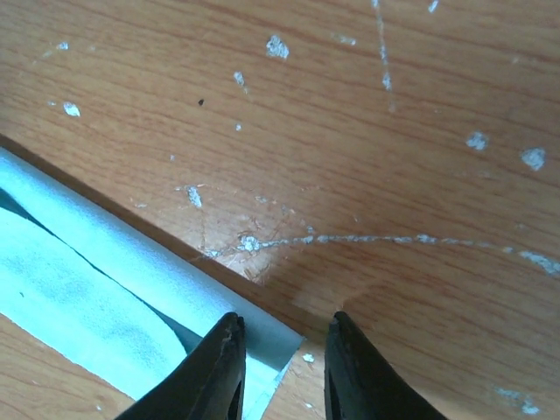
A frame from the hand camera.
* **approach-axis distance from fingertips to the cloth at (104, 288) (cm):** 1.7
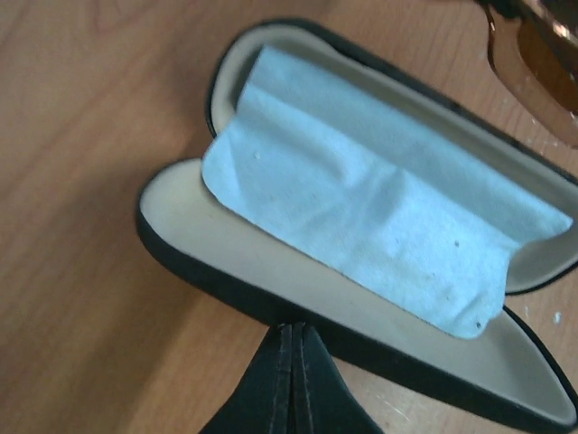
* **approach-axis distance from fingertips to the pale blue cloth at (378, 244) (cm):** 5.4
